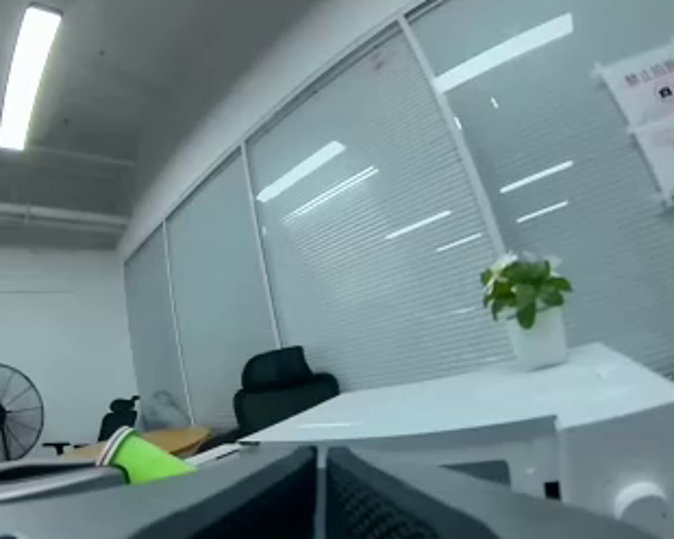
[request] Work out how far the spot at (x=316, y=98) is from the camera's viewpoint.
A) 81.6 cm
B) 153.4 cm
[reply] B
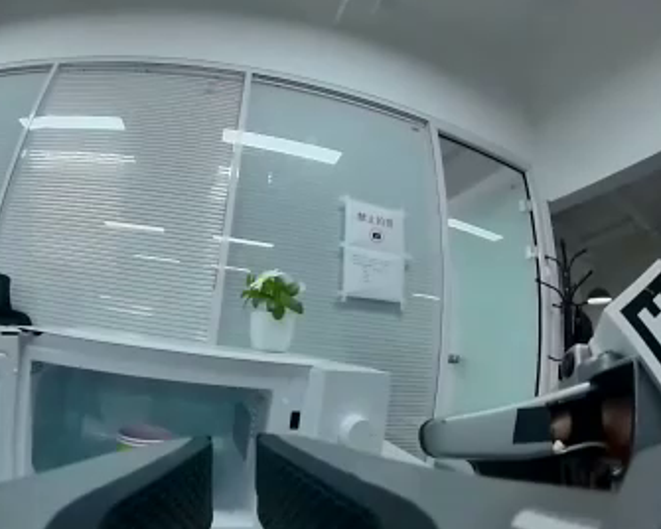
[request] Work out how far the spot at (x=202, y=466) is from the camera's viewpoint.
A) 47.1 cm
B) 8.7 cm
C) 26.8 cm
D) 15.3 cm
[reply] B
